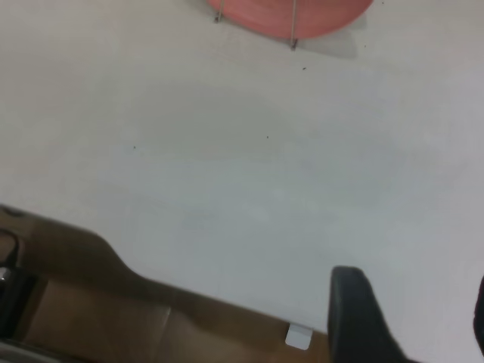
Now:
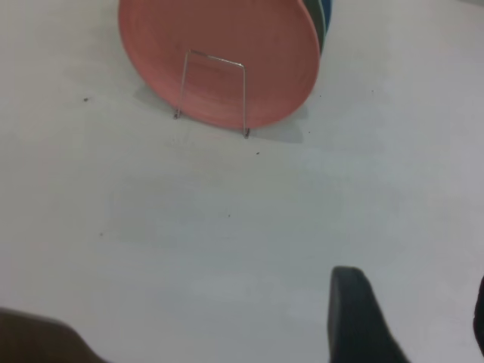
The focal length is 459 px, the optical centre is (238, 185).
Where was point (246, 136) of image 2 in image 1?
[293, 47]
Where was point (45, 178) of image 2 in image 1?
[77, 83]
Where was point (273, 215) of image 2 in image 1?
[315, 139]
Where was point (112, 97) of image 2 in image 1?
out of view
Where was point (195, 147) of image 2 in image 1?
[236, 57]
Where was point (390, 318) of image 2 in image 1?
[428, 257]
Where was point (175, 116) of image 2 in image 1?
[216, 20]
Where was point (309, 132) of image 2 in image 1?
[365, 46]
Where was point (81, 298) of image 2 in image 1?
[113, 211]
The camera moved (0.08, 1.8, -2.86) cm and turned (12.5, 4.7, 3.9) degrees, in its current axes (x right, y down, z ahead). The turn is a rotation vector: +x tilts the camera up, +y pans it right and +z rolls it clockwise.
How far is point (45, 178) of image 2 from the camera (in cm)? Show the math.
Match in image 1: (77, 83)
Lens distortion: small
Corrected for the turn = (77, 83) rotated by (-12.5, -4.7, -3.9) degrees = (34, 196)
Parallax in y = 196 - 178 = 18 px
Pixels from centre = 196 - 185 = 11 px
Depth = (focal length · move down - pixels from centre · move ahead) / parallax = (459 · 1.8 - 11 · (-2.86)) / 18 = (826.2 - (-31.46)) / 18 = 857.66 / 18 = 47.6 cm
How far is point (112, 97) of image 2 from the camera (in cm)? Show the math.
Match in image 1: out of view, so can't triangulate
Estimated depth ≈ 53.7 cm
